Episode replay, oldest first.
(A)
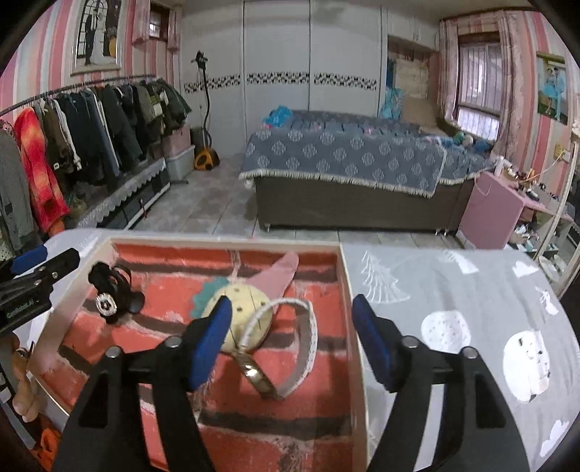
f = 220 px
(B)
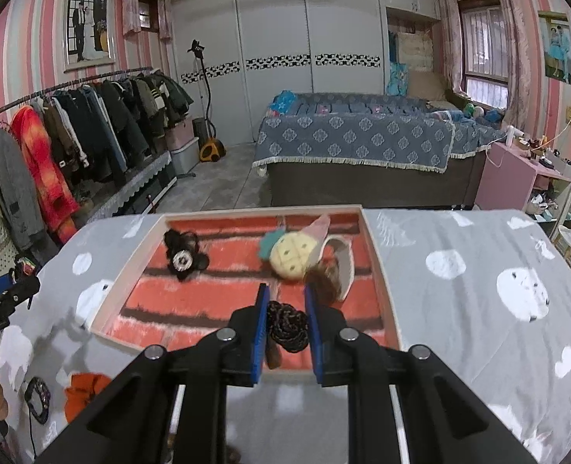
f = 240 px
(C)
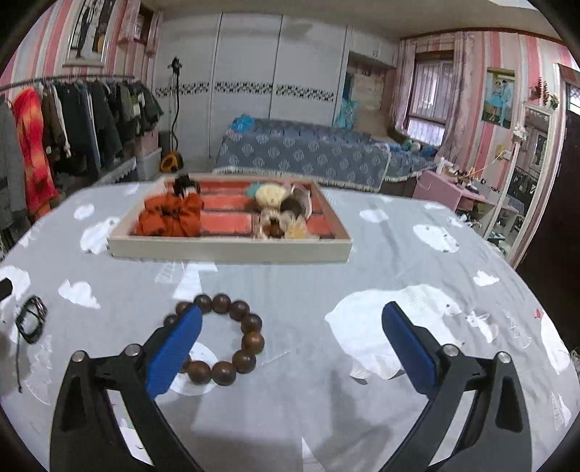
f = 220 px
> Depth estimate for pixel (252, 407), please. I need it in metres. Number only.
0.13
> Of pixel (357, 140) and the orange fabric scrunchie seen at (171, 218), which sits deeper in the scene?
pixel (357, 140)
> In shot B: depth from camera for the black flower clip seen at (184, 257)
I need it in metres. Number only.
0.27
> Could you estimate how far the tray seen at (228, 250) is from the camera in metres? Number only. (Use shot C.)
0.26
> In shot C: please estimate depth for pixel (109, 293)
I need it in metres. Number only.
0.19
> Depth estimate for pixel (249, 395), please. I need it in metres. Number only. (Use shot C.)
0.14
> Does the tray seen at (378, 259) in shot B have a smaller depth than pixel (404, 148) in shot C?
yes
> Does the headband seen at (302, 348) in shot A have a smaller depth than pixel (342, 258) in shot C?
yes
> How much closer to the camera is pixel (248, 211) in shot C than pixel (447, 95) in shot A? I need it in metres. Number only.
1.63
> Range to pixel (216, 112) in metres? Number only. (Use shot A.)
2.83
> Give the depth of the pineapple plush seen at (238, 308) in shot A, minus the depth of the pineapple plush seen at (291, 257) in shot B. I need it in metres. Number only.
-0.10
